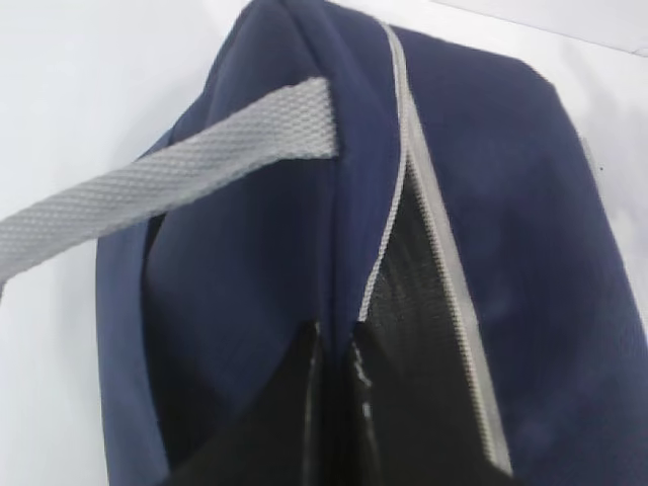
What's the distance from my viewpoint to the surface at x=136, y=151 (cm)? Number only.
31.7
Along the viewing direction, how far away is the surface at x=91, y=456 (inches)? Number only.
10.1
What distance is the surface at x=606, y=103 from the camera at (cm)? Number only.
62.3
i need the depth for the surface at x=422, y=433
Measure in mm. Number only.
73
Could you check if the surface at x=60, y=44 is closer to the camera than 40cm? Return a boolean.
true
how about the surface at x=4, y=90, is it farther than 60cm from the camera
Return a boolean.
false
